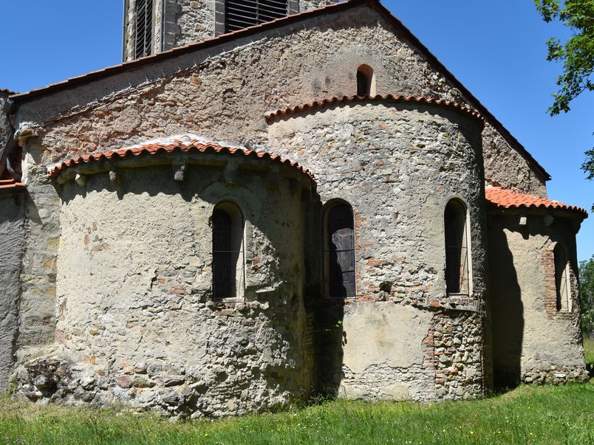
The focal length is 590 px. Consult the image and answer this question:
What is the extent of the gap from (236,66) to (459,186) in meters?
5.05

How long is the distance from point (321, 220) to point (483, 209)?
3281mm

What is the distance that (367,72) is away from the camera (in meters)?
13.8

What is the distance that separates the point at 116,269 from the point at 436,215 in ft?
18.2

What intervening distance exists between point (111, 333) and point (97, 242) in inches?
56.3

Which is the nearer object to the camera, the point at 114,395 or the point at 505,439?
the point at 505,439

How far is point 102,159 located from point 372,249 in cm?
481

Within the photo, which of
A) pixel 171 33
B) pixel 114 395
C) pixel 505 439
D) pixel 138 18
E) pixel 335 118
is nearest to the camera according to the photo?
pixel 505 439

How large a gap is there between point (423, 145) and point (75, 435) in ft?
24.1

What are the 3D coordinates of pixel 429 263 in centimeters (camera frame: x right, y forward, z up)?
(232, 1031, -73)

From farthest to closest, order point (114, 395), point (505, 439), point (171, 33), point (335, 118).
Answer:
point (171, 33) > point (335, 118) > point (114, 395) > point (505, 439)

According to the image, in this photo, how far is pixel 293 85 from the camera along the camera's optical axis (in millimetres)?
12667

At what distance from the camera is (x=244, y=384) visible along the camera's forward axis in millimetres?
8807

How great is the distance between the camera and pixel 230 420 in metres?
8.47

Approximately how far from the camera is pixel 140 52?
53.8 ft

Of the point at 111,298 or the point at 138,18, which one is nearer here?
the point at 111,298

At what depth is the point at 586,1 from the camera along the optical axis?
28.6ft

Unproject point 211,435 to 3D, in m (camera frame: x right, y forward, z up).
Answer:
(-1.11, 7.55, -2.77)

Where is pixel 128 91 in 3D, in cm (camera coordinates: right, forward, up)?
(-311, 1081, 243)

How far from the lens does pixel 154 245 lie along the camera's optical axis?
8.73 metres

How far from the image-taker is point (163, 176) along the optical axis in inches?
349

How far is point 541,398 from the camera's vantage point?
1038 centimetres
